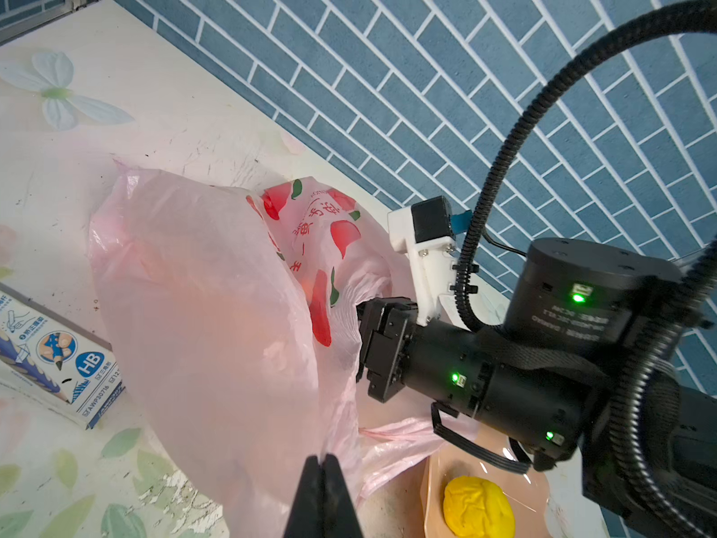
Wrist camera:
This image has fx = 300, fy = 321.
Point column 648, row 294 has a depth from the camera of 138mm.
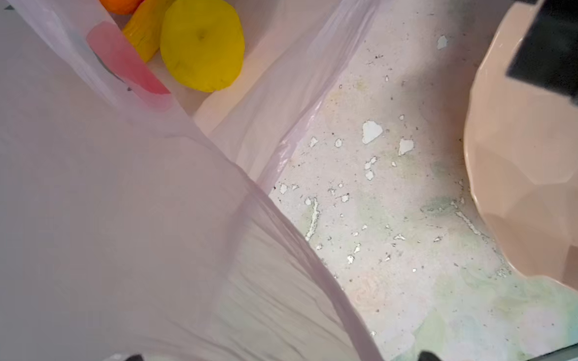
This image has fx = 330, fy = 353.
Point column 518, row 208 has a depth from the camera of 314mm.
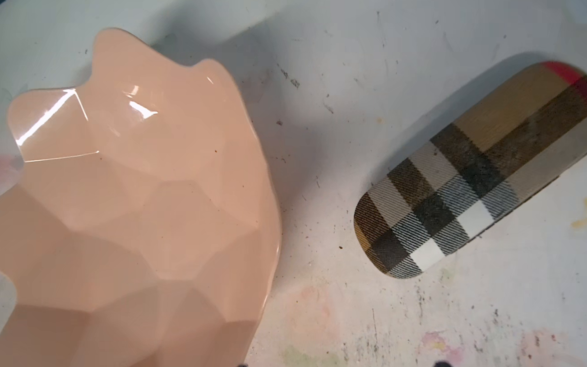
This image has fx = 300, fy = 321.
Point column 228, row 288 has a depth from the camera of 257mm.
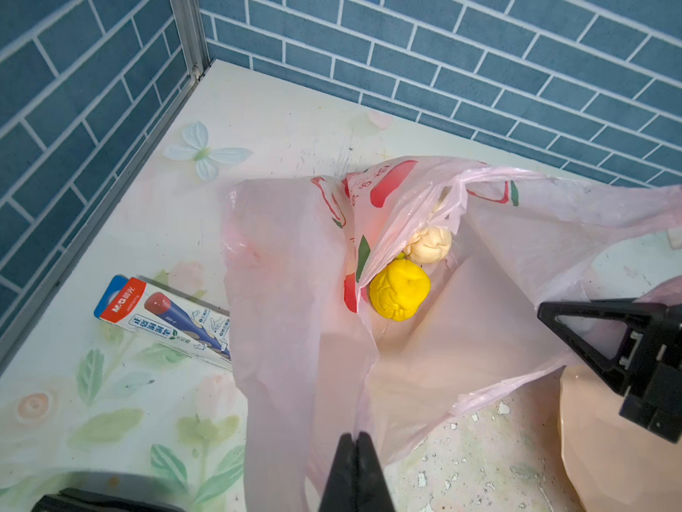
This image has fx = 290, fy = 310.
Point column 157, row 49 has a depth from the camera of 485mm.
